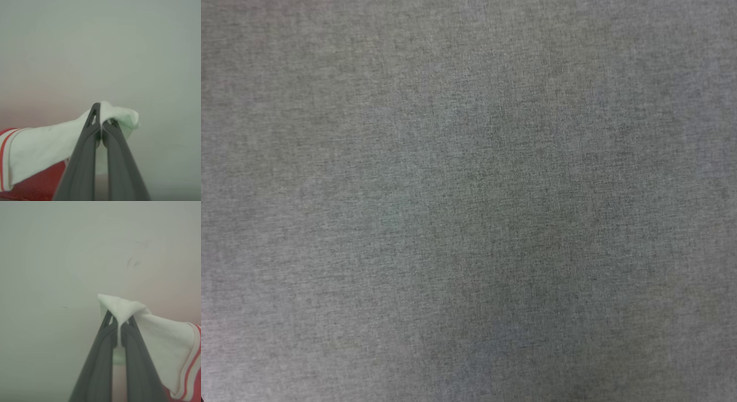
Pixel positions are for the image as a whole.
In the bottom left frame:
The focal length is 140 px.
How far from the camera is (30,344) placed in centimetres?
32.6

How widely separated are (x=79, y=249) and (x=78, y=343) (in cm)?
19.4

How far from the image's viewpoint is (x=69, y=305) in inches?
10.79

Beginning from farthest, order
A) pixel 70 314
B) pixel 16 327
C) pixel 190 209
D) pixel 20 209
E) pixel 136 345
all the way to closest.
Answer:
1. pixel 16 327
2. pixel 70 314
3. pixel 20 209
4. pixel 190 209
5. pixel 136 345

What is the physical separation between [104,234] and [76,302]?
0.130 m

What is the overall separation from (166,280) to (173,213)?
10.8 cm

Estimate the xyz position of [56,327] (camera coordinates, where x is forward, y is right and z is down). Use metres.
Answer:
(0.299, -0.088, 0.052)

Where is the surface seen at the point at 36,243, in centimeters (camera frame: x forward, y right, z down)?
(23.5, -10.3, -9.5)

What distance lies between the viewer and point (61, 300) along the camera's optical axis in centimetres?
27.1

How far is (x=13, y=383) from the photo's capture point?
0.358 m

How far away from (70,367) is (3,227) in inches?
11.86

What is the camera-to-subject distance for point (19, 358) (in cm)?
33.9

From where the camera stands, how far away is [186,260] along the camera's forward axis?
211 millimetres

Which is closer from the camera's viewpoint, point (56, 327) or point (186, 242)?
point (186, 242)

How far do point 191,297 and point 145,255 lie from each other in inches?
4.72

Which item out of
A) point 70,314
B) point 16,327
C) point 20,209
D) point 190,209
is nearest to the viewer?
point 190,209

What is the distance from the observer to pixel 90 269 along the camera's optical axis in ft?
0.787

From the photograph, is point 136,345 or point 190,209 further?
point 190,209

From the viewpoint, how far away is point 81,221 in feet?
0.696

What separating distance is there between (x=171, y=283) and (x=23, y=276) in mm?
265

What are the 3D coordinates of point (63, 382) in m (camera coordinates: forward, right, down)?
(0.354, -0.090, 0.197)

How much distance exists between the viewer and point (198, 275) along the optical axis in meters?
0.217

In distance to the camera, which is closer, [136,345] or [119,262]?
[136,345]
